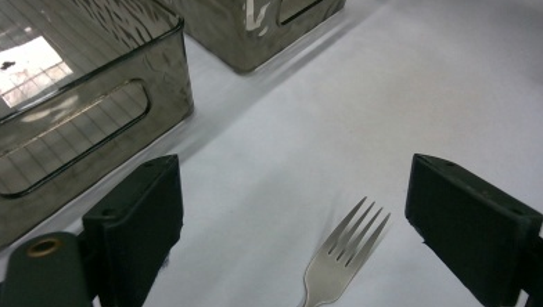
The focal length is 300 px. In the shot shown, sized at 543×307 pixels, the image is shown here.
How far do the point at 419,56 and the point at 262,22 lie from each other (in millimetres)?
159

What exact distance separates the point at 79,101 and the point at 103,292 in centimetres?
10.2

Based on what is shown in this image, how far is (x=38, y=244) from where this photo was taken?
62mm

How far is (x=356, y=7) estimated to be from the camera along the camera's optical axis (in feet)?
1.009

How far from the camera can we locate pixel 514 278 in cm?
6.5

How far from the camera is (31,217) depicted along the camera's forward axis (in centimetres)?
16.1

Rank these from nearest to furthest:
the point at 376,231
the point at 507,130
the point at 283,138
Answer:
the point at 376,231
the point at 283,138
the point at 507,130

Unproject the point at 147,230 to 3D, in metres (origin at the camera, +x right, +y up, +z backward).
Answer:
(-0.031, -0.019, -0.075)

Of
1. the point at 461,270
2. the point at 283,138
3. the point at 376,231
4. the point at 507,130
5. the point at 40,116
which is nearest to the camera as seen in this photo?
the point at 461,270

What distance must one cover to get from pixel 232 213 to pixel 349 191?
0.079 metres

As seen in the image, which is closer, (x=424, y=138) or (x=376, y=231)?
(x=376, y=231)

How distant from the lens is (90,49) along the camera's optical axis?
240 millimetres

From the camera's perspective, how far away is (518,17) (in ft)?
1.070

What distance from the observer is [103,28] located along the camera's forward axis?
251 millimetres

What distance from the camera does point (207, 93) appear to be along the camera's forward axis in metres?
0.231

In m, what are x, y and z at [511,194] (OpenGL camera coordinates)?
(0.170, -0.029, -0.211)

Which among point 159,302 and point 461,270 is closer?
point 461,270

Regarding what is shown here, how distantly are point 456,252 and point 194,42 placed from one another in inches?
9.66

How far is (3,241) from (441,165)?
0.207m

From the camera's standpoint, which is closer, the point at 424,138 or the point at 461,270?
the point at 461,270

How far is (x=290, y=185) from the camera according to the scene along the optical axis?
0.652 ft

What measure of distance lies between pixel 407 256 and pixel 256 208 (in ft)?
0.316

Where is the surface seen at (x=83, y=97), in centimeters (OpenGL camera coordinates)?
(-8.6, 2.6, -13.7)
